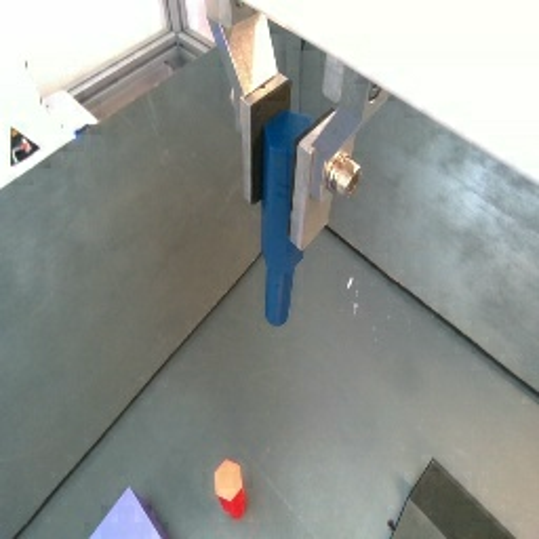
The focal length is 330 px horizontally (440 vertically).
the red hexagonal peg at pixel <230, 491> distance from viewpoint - 0.246 m
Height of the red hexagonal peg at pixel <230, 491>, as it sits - 0.100 m
